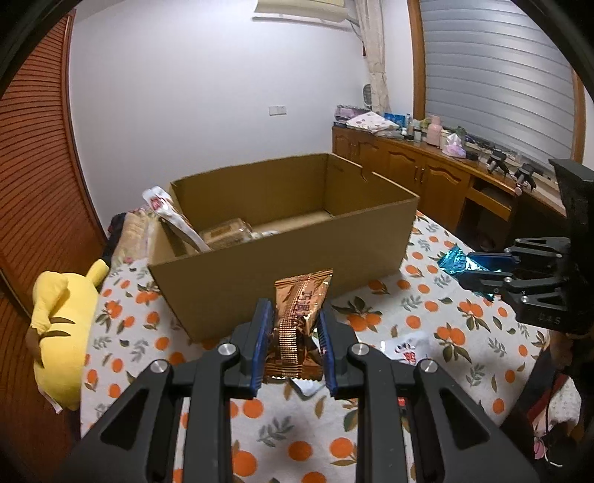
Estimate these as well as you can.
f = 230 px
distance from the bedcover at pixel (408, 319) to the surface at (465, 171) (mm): 1250
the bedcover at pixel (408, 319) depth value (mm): 250
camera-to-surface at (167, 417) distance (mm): 49
